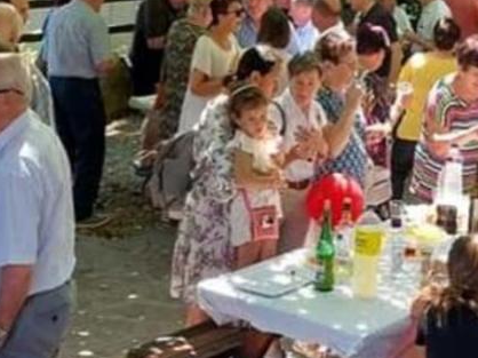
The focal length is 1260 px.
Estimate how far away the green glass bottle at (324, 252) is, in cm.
537.1
